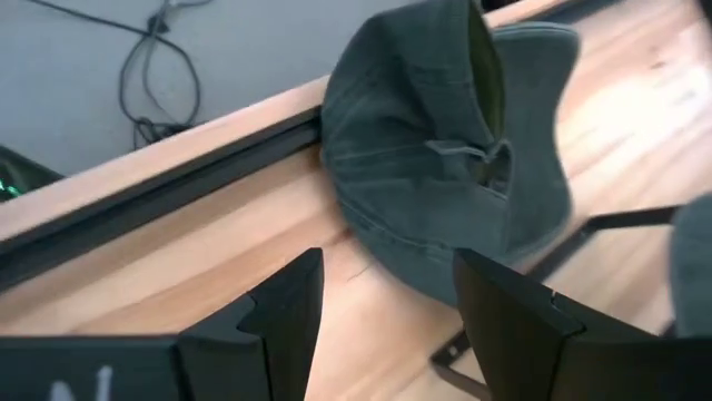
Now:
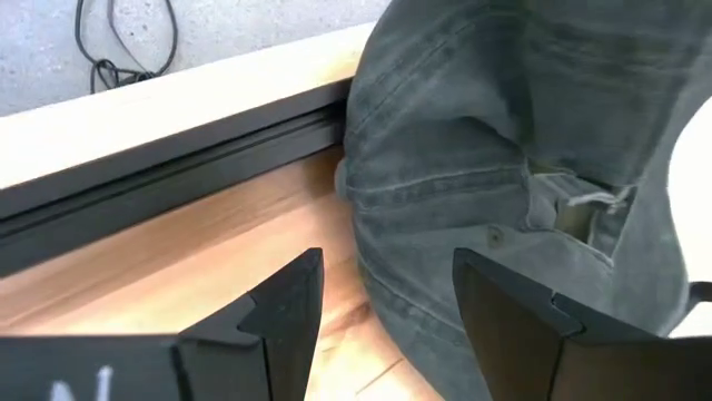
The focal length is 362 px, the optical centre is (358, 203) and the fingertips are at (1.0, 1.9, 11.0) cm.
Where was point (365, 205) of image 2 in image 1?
[336, 168]
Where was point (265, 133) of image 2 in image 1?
[270, 141]
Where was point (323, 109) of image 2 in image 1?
[307, 123]
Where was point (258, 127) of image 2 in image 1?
[265, 139]
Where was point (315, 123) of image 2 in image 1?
[303, 130]
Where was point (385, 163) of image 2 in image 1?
[343, 144]
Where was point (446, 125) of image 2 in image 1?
[372, 123]
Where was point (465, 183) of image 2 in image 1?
[397, 154]
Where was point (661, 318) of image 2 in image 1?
[546, 230]
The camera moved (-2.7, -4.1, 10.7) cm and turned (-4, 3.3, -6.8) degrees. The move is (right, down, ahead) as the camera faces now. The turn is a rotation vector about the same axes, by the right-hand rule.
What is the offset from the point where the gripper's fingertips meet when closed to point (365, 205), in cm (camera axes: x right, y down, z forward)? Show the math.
In image 1: (336, 168)
Lens distortion: small
Without the rotation = (336, 168) rotated by (4, -3.3, 6.8) degrees = (321, 138)
Parallax in y = 138 - 205 = -67 px
Pixels from centre = 138 - 203 = -65 px
Depth = (focal length × move down - pixels from centre × move ahead) / parallax = (362 × (-4.1) - (-65) × 10.7) / (-67) = (-1484.2 - (-695.5)) / (-67) = -788.7 / (-67) = 11.8 cm
Right of the camera = (x - centre x) × depth / focal length = (365 - 358) × 11.8 / 362 = 0.2 cm
Down from the camera = (y - centre y) × depth / focal length = (205 - 203) × 11.8 / 362 = 0.1 cm
From the fingertips = (right, down, depth) - fingertips = (0.2, 0.1, 11.8) - (1.0, 1.9, 11.0) = (-0.8, -1.8, 0.8) cm
If I closed now, would that point be between the fingertips? maybe
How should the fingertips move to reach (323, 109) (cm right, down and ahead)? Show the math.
In image 1: (307, 123)
Lens distortion: small
Without the rotation = (307, 123) rotated by (4, -3.3, 6.8) degrees = (296, 88)
Parallax in x = 296 - 323 = -27 px
Pixels from centre = 296 - 358 = -62 px
Depth = (focal length × move right - pixels from centre × move ahead) / parallax = (362 × (-2.7) - (-62) × 10.7) / (-27) = (-977.4 - (-663.4)) / (-27) = -314 / (-27) = 11.6 cm
Right of the camera = (x - centre x) × depth / focal length = (323 - 358) × 11.6 / 362 = -1.1 cm
Down from the camera = (y - centre y) × depth / focal length = (109 - 203) × 11.6 / 362 = -3.0 cm
From the fingertips = (right, down, depth) - fingertips = (-1.1, -3.0, 11.6) - (1.0, 1.9, 11.0) = (-2.1, -4.9, 0.6) cm
If I closed now, would that point be between the fingertips? no
